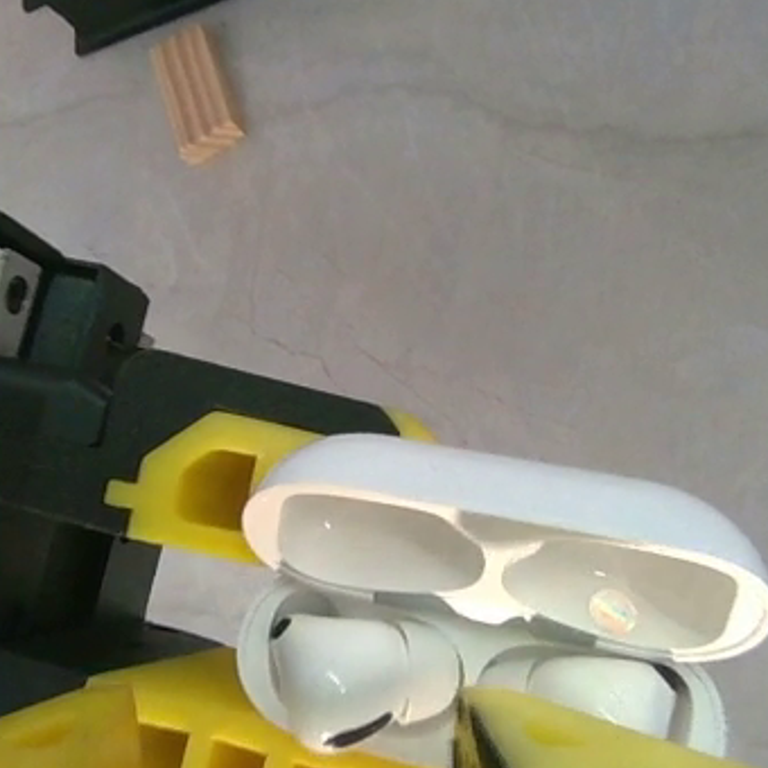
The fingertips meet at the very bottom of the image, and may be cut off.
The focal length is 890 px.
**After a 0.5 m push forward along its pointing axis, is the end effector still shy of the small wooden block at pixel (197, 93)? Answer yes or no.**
no

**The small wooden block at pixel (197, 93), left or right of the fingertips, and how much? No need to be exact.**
left by 4 cm

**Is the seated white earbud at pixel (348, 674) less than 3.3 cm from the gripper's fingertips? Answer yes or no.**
yes

